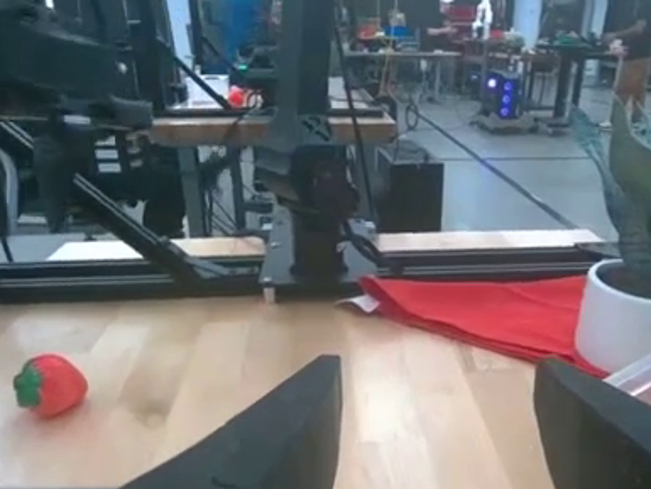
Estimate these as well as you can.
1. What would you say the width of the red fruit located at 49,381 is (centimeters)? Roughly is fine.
4
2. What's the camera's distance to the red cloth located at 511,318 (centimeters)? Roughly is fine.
55
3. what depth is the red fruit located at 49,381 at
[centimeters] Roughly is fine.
40
